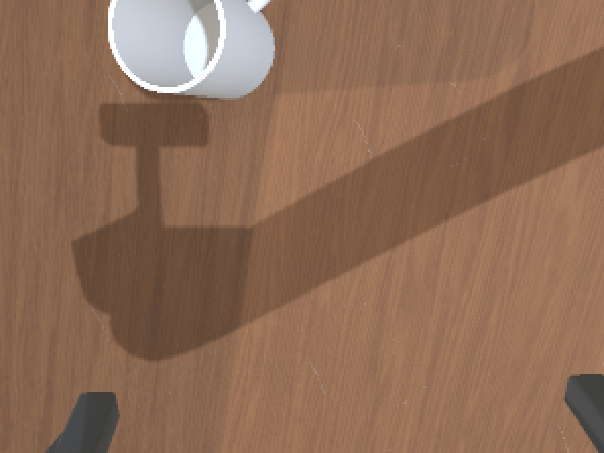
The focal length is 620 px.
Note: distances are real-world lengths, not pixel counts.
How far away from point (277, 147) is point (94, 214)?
168mm

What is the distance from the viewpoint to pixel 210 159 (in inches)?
19.51

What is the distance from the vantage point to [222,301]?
0.514m

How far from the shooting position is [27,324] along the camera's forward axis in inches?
21.89

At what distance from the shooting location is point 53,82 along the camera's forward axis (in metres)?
0.511

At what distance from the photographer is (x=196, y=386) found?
53.2 centimetres

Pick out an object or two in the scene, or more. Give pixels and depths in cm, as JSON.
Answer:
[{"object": "mug", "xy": [184, 27], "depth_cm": 47.2}]

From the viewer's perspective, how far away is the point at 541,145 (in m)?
0.445

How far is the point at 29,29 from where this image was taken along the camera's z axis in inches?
20.00

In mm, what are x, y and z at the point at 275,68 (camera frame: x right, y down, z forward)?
(-20, -117, 474)

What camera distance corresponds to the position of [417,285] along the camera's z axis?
0.479m

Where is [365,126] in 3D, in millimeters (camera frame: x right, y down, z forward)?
(46, -73, 468)
